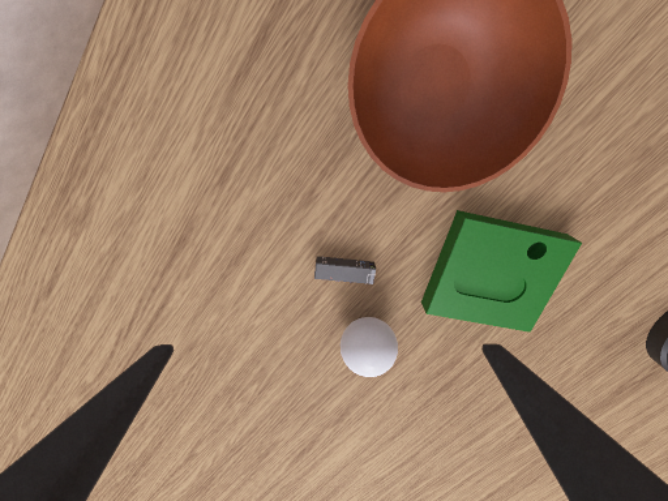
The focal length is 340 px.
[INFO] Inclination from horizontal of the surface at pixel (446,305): 0 degrees
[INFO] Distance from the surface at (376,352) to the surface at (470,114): 7.7 inches
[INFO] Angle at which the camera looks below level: 65 degrees
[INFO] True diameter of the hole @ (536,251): 0.6 inches
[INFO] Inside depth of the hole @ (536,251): 0.6 inches
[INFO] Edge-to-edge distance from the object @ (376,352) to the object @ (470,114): 5.1 inches
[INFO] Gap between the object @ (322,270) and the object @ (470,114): 3.4 inches
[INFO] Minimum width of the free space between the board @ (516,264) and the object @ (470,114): 1.6 inches
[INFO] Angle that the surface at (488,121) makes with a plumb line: 43 degrees
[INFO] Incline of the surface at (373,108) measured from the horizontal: 49 degrees
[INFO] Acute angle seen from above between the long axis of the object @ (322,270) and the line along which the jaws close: 6 degrees
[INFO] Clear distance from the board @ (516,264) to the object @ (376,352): 1.3 inches
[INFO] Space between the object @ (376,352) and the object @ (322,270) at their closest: 1.3 inches
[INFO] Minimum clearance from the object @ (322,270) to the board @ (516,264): 2.1 inches
